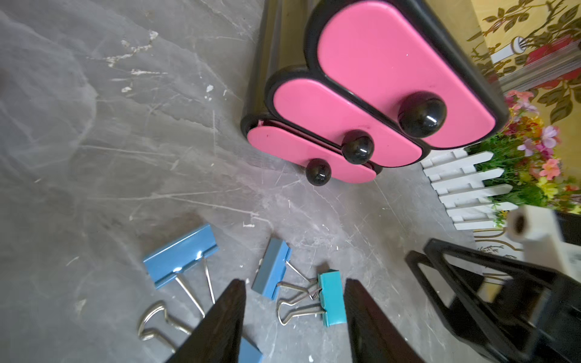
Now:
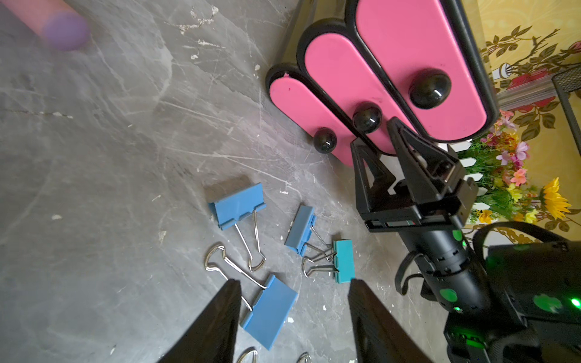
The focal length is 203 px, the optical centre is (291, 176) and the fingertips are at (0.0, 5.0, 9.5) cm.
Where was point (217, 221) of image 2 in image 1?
[151, 279]
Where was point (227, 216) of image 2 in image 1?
[164, 270]
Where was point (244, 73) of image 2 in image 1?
[192, 98]
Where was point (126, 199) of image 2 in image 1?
[30, 270]
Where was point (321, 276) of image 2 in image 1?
[304, 319]
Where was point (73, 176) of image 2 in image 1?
out of view
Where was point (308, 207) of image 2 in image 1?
[278, 241]
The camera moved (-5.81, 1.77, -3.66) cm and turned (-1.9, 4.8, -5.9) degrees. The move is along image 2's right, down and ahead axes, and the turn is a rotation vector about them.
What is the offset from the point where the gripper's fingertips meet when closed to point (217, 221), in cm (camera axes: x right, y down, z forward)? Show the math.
Match in image 1: (151, 279)
Lens distortion: small
Corrected for the turn = (151, 279) rotated by (1.9, -4.8, 5.9) degrees = (116, 261)
Parallax in x = 116 − 217 = -101 px
Pixels from centre = 116 − 291 = -175 px
Depth = (focal length × move right − pixels from centre × move ahead) ÷ parallax = (203 × (-5.81) − (-175) × (-3.66)) ÷ (-101) = (-1179.43 − 640.5) ÷ (-101) = -1819.93 ÷ (-101) = 18.0 cm
Right of the camera ≈ -6.6 cm
Down from the camera ≈ 3.8 cm
From the fingertips = (right, down, depth) − fingertips = (-6.6, 3.8, 18.0) − (0.0, 5.0, 9.5) = (-6.6, -1.2, 8.5) cm
If I closed now, would that point be between the fingertips? no
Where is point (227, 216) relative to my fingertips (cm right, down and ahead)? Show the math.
Match in image 1: (164, 270)
Lens distortion: small
Corrected for the turn = (164, 270) rotated by (1.9, -4.8, 5.9) degrees = (132, 252)
Parallax in x = 132 − 227 = -95 px
Pixels from centre = 132 − 291 = -159 px
Depth = (focal length × move right − pixels from centre × move ahead) ÷ parallax = (203 × (-5.81) − (-159) × (-3.66)) ÷ (-95) = (-1179.43 − 581.94) ÷ (-95) = -1761.37 ÷ (-95) = 18.5 cm
Right of the camera ≈ -5.9 cm
Down from the camera ≈ 3.4 cm
From the fingertips = (right, down, depth) − fingertips = (-5.9, 3.4, 18.5) − (0.0, 5.0, 9.5) = (-5.9, -1.6, 9.0) cm
If I closed now, would that point be between the fingertips? no
